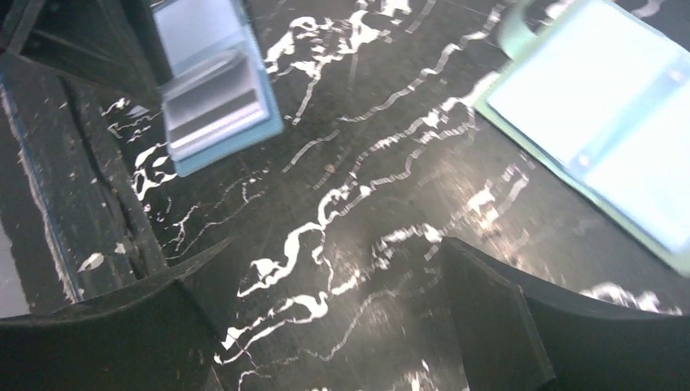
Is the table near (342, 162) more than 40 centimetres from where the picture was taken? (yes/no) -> no
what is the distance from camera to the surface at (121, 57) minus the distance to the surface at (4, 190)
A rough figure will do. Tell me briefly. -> That's about -14 centimetres.
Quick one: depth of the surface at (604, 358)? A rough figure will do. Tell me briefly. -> Depth: 6 centimetres.
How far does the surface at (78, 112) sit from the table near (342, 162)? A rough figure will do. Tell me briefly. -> About 29 centimetres apart.
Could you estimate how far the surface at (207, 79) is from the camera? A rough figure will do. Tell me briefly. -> 30 centimetres, roughly.
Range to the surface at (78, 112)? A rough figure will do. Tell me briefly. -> The surface at (78, 112) sits about 35 centimetres away.
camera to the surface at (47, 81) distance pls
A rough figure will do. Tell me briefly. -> Close to 37 centimetres.
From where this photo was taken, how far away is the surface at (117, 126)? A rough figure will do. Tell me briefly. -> Looks like 33 centimetres.
